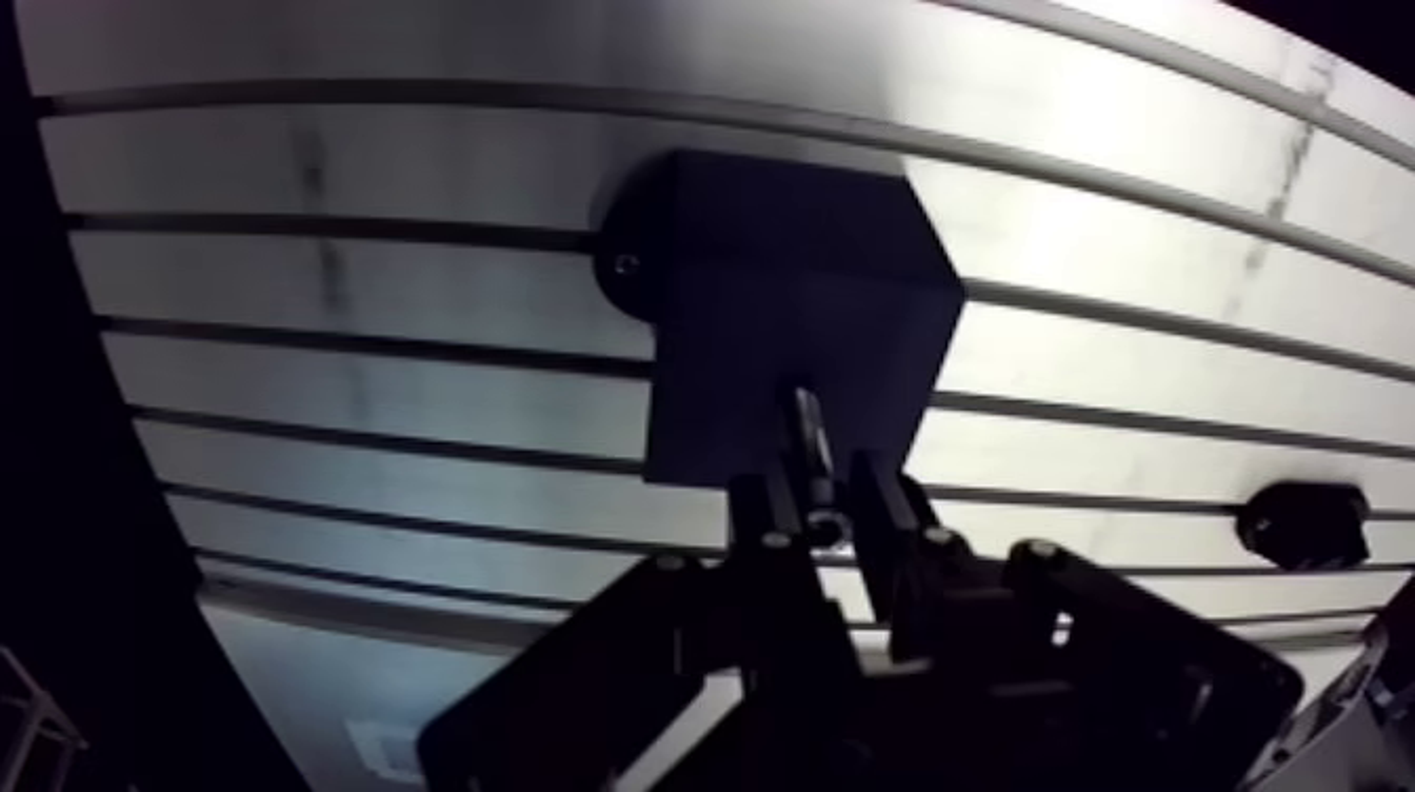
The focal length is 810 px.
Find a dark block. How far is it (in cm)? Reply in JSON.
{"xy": [803, 287], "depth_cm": 19.0}
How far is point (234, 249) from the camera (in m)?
0.260
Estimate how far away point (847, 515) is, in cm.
17.2
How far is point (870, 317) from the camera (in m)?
0.195
